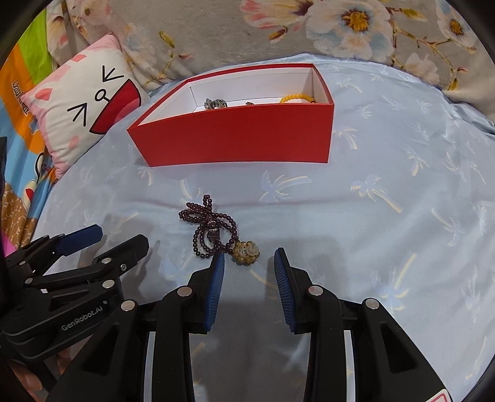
Input: Can you tell whether the yellowish pendant at (245, 252) is broader than 4 cm? Write 1 for yes and 0 for no.
Output: 0
Input: Is the red box at (234, 139) nearer the camera than the sheet at (386, 201), or is it the reverse?
Output: The sheet
Input: Along the viewing direction, how far away is the yellowish pendant at (245, 252)?
Output: Approx. 13.5 cm
